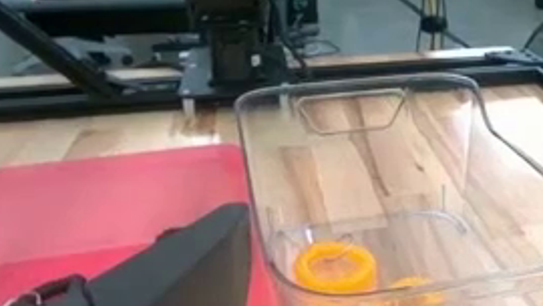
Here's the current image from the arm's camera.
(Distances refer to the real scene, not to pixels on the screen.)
(1) Q: distance between the point at 214,198 and the point at 298,208?
Solution: 7.8cm.
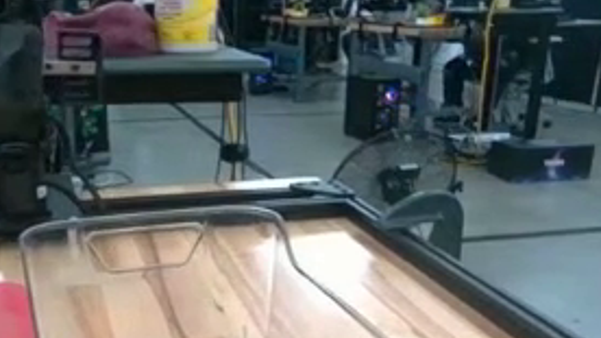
(2) Q: distance between the point at 314,216 and the point at 447,199?
Solution: 14.7cm.
